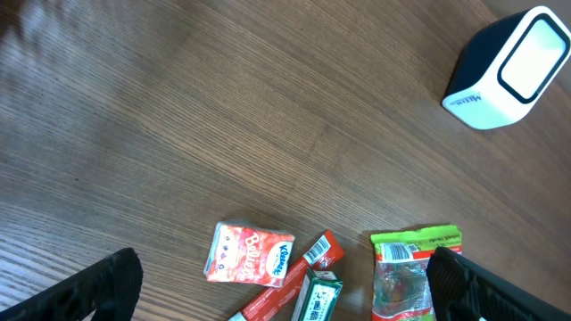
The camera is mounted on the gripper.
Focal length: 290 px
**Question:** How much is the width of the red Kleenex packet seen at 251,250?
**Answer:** 2.0 inches.

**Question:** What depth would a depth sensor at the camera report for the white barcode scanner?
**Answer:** 12.7 inches.

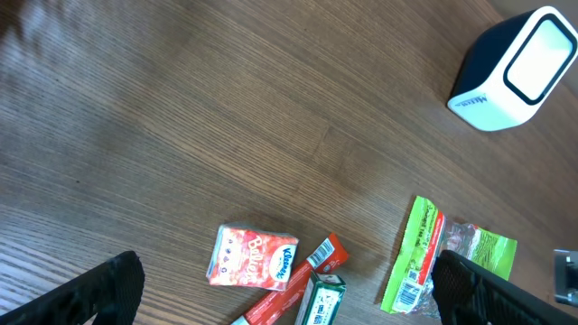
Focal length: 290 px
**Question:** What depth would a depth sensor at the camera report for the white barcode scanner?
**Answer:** 12.7 inches.

